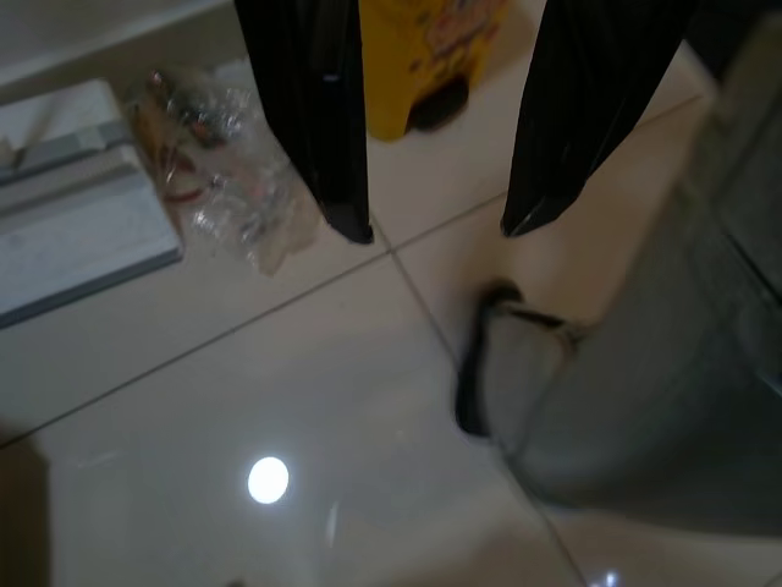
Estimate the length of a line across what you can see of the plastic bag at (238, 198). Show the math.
Real span: about 25.5 cm
Edges: (175, 69), (275, 271)
Span in the image = sqrt((275 - 175)^2 + (271 - 69)^2) = 225 px
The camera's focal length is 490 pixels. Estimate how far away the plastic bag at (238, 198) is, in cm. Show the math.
Depth = focal length * real span / span in the image = 490 * 25.5 / 225 = 55.5 cm
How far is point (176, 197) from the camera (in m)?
0.557
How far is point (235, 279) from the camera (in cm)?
57.5
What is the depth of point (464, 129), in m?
0.644
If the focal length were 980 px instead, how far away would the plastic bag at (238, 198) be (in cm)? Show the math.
Depth = focal length * real span / span in the image = 980 * 25.5 / 225 = 111.1 cm
